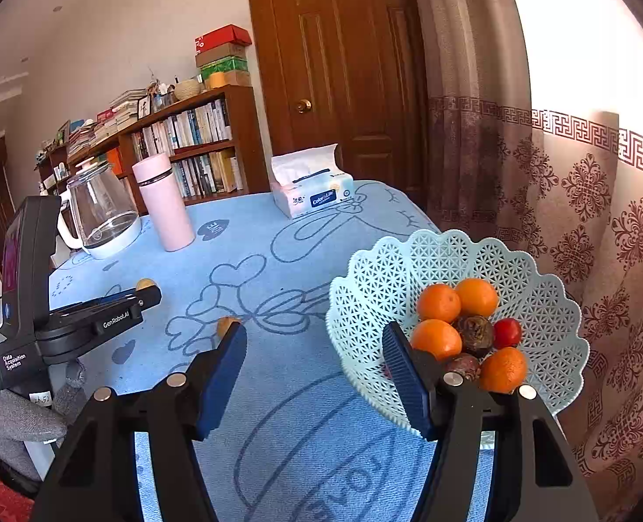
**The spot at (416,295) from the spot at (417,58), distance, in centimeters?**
121.3 centimeters

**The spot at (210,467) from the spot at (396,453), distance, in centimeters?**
12.8 centimeters

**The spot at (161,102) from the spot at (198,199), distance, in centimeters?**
59.3 centimeters

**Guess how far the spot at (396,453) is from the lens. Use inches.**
5.4 inches

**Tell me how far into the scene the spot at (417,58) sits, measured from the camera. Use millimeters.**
914 millimeters

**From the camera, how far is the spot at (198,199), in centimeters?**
131.9 centimeters

